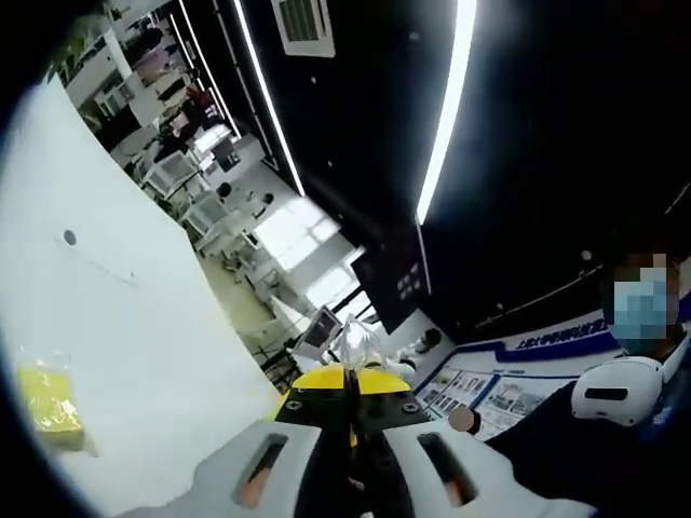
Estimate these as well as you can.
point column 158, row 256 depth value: 1.8 ft
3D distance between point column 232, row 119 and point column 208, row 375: 21.9 ft
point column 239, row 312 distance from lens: 10.5 ft
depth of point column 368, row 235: 16.0 ft
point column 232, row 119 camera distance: 15.8 ft
